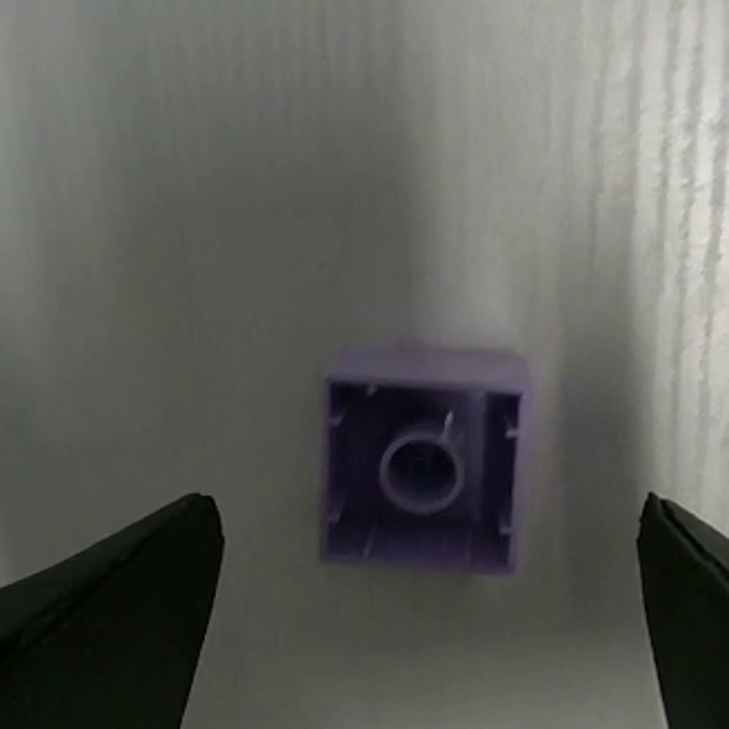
Input: How far am I from the single purple lego seen at (425, 461), measured at the fingertips (millimeters)?
Output: 16 mm
